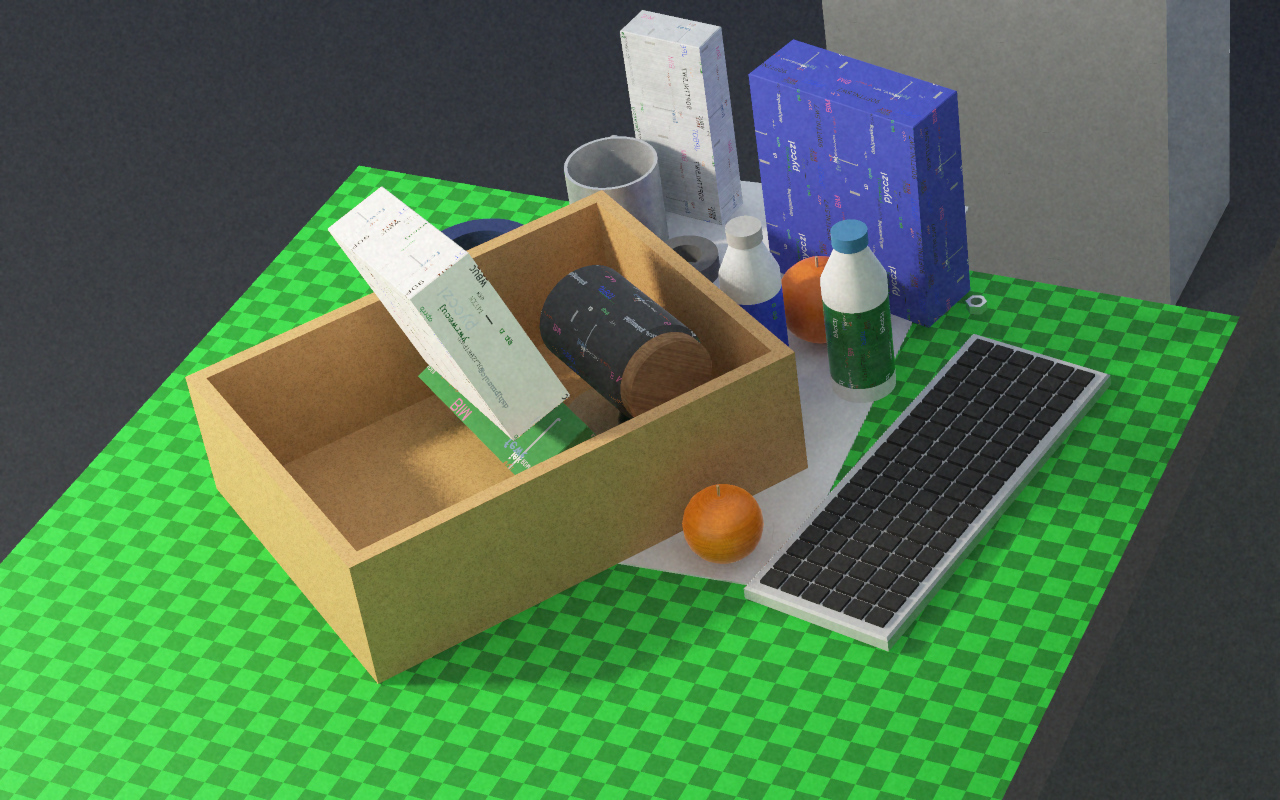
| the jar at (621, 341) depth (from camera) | 2.30 metres |
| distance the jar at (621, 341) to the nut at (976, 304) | 0.37 metres |
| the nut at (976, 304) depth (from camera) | 2.50 metres |
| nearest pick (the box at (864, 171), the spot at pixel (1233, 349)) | The spot at pixel (1233, 349) |
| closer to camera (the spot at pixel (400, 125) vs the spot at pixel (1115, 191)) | The spot at pixel (1115, 191) |
